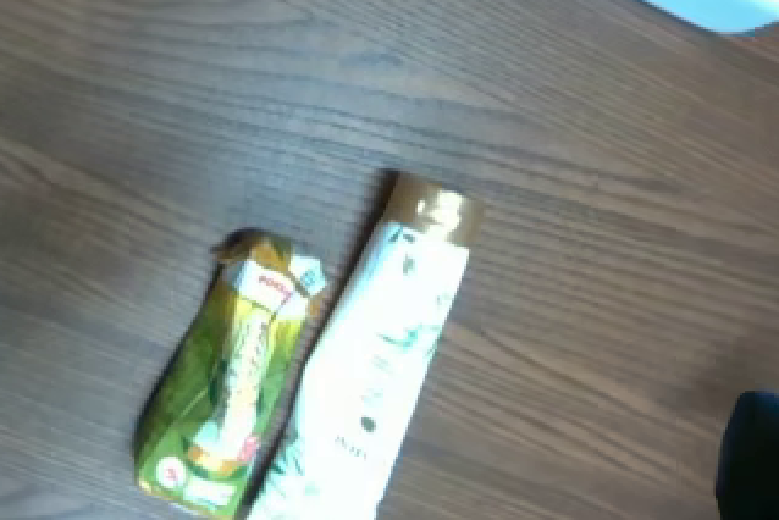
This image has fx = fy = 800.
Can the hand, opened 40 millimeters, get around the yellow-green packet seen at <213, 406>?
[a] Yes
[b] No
[b] No
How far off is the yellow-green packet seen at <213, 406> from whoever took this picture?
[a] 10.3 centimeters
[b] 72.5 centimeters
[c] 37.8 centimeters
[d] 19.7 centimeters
[c] 37.8 centimeters
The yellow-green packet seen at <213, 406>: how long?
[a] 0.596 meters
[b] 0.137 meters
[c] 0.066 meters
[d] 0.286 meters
[b] 0.137 meters
